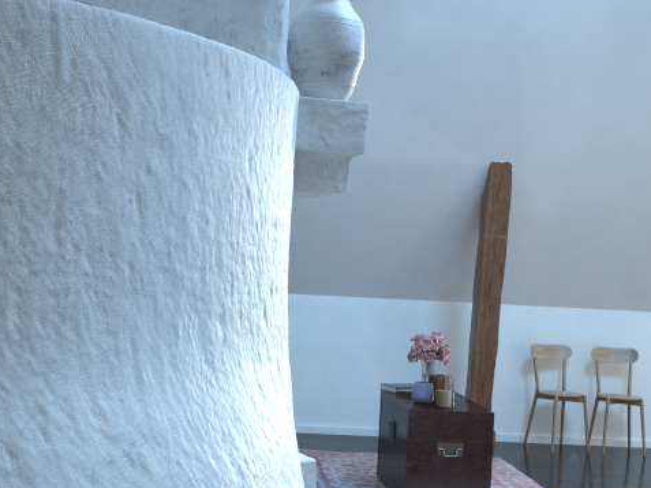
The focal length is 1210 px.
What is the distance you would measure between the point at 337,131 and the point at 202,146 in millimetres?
850

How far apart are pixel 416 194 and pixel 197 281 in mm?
5677

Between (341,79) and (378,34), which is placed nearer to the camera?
(341,79)

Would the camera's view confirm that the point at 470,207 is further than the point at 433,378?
Yes

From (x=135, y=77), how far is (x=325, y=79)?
1.07 metres

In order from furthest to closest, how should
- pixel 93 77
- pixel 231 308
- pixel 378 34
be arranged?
pixel 378 34 → pixel 231 308 → pixel 93 77

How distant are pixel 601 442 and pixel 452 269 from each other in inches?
64.4

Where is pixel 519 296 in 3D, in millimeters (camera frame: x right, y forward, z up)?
(1334, 8418, -363)

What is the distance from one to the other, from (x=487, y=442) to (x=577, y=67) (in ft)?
8.17

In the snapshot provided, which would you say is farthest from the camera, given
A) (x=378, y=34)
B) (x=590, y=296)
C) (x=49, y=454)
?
(x=590, y=296)

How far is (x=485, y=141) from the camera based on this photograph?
7.55 metres

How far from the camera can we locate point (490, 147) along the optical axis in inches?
299

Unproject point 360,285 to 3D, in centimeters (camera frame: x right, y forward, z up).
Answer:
(24, 829, -28)

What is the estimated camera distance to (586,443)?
8150 mm

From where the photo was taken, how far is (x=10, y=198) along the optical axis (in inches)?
72.3

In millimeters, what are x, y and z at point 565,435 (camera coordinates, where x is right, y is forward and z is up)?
(1667, 8502, -1334)

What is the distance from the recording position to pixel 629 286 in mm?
8404

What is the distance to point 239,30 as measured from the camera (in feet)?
9.60

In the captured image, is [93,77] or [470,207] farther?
[470,207]

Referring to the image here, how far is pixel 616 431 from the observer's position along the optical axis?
8534 millimetres

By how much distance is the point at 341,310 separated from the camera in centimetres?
835

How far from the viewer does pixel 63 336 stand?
1906 millimetres

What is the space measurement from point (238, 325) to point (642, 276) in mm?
6432
